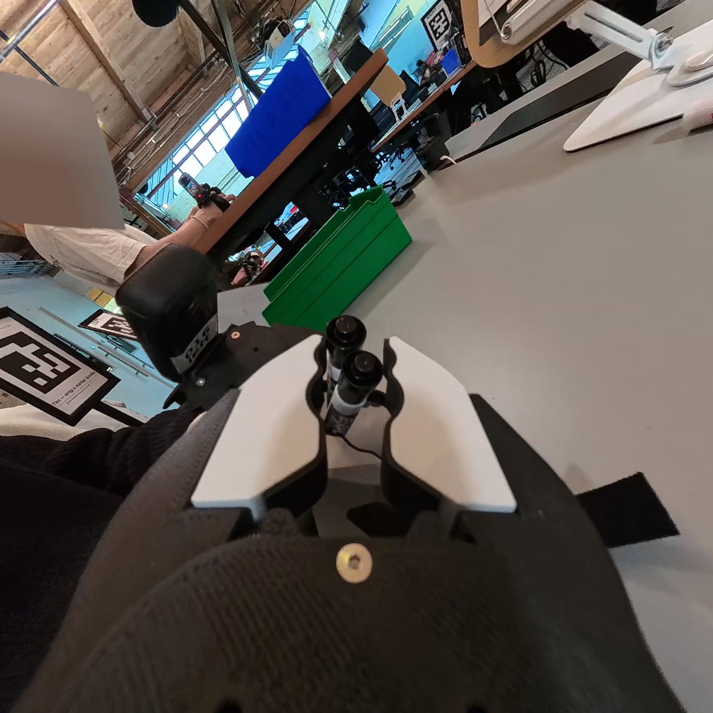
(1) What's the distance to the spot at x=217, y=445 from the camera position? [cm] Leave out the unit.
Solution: 8
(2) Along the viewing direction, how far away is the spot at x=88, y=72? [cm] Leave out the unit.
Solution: 355
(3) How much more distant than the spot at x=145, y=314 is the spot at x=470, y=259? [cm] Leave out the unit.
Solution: 22
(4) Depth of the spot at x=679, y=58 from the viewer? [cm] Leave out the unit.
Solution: 30
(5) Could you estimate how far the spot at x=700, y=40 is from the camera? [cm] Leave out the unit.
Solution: 30
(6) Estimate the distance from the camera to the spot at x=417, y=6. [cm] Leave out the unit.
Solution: 460
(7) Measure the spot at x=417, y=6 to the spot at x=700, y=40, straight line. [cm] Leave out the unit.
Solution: 667
